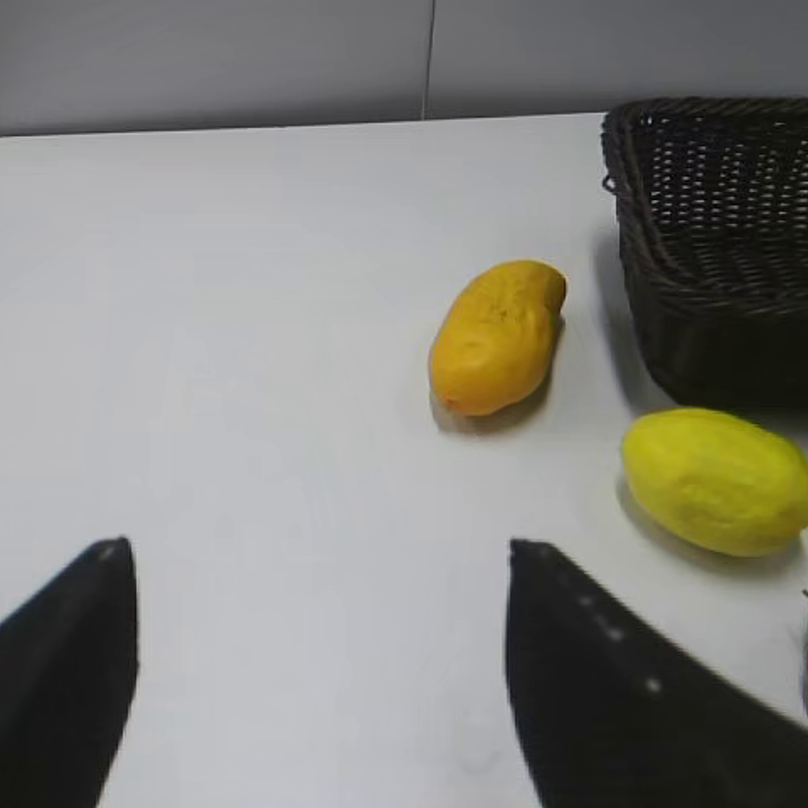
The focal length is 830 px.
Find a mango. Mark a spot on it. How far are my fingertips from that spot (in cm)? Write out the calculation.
Where the fingertips would meet: pixel (317, 594), depth ≈ 12.0 cm
Mango: pixel (499, 334), depth ≈ 44.6 cm
Forward = object depth − fingertip depth = 44.6 − 12.0 = 32.6 cm
Right of the fingertips ≈ 10.4 cm
Down from the fingertips ≈ -5.5 cm
Total distance = √(forward² + right² + down²) = √(32.6² + 10.4² + (-5.5)²) = 34.7 cm
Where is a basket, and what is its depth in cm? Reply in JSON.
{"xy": [731, 253], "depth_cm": 55.8}
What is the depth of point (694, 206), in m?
0.57
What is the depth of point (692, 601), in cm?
38.6
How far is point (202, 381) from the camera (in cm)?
50.8
